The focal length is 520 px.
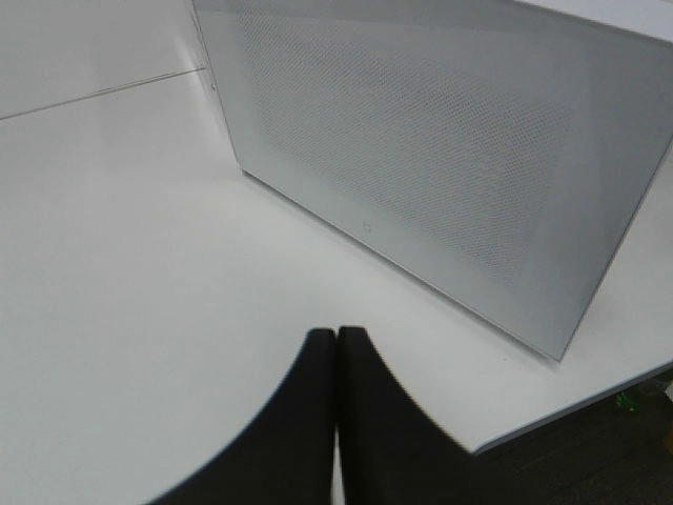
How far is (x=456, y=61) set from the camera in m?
0.267

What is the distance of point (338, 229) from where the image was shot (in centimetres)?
48.4

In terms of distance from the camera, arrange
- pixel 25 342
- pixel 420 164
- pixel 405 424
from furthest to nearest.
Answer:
pixel 25 342
pixel 420 164
pixel 405 424

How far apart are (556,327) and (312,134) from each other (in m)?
0.223

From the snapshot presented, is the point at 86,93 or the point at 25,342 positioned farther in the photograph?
the point at 86,93

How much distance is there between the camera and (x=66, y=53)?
710 millimetres

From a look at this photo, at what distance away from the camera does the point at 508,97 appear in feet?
0.846

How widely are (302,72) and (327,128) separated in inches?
1.75

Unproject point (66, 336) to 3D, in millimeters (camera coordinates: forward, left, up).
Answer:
(426, 218, -87)

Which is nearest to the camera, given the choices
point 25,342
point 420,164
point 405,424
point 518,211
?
point 405,424

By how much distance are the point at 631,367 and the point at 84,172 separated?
0.545m

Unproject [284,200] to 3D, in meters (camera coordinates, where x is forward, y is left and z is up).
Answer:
(0.517, 0.050, 0.029)

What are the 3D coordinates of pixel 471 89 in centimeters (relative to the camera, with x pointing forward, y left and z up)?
(27.1, -7.1, 7.2)

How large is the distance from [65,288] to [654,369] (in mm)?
475

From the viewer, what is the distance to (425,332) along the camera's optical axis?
1.324 feet

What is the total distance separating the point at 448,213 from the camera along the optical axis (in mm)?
345

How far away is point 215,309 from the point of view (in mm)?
433

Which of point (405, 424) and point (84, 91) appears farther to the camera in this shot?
point (84, 91)

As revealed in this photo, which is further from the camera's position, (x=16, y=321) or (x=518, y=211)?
(x=16, y=321)

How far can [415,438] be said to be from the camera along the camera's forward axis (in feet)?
0.243

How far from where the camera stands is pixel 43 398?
1.281 feet

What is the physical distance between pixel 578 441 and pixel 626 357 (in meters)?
0.888

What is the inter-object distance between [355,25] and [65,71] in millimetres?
552
